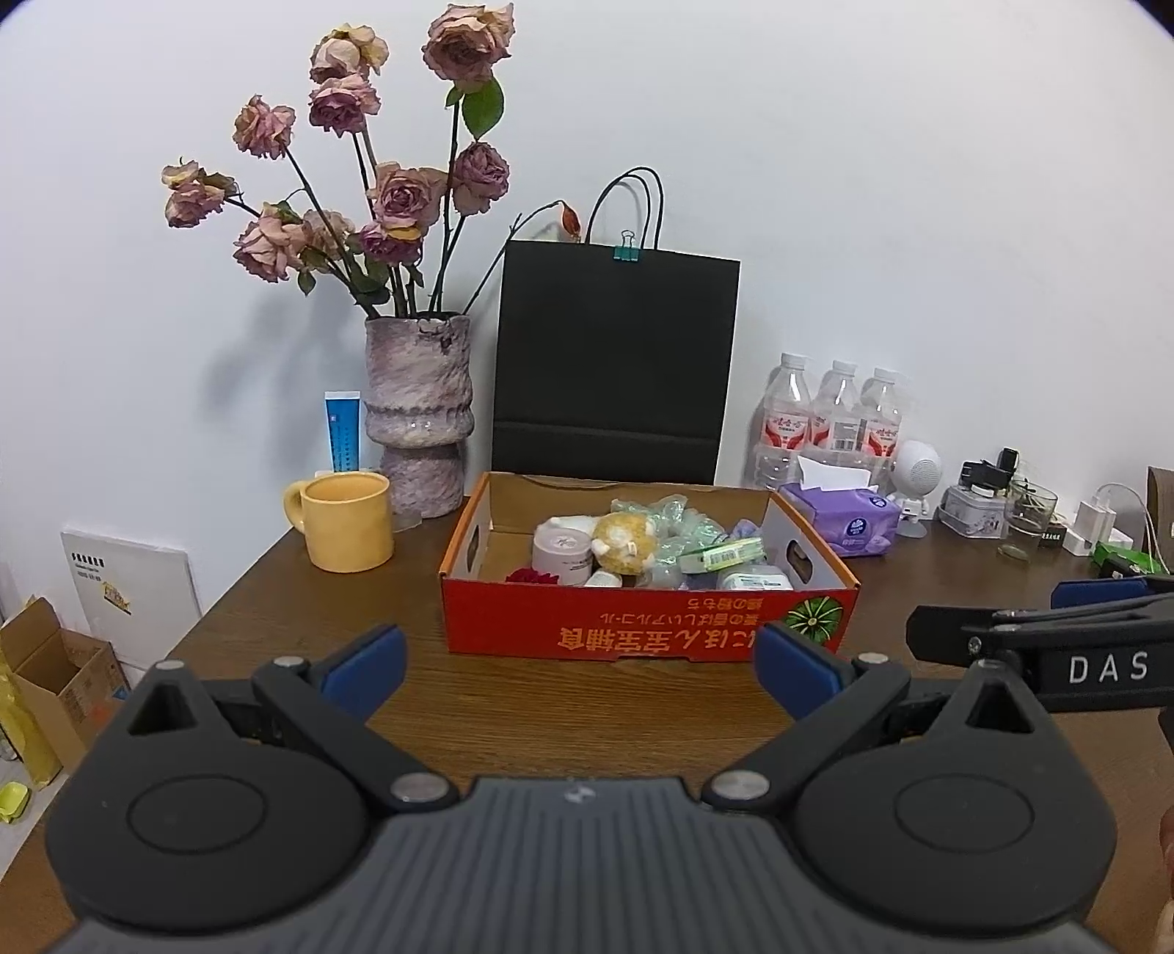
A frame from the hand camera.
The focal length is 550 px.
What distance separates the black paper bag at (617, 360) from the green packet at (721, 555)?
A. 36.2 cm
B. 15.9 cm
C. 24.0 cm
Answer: C. 24.0 cm
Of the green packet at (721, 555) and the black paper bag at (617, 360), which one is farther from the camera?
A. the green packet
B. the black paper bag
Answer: B. the black paper bag
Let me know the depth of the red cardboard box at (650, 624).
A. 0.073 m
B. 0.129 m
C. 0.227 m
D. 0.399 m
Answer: D. 0.399 m
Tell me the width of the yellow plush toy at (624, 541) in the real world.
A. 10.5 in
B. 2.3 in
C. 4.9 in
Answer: B. 2.3 in
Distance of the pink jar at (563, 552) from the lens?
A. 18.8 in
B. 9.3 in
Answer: A. 18.8 in
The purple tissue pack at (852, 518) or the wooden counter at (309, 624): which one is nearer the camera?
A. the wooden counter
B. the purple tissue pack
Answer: A. the wooden counter
